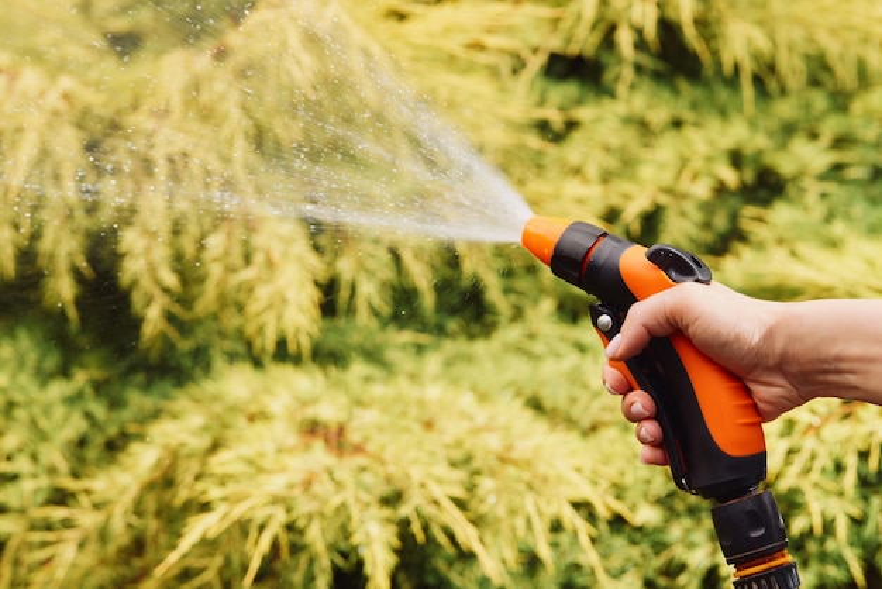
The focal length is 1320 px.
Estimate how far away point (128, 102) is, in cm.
98.3
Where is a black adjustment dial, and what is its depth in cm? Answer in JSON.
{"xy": [678, 264], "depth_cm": 71.2}
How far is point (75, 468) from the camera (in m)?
0.984
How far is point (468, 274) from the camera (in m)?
1.077
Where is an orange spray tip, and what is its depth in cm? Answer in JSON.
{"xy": [543, 236], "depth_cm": 73.8}
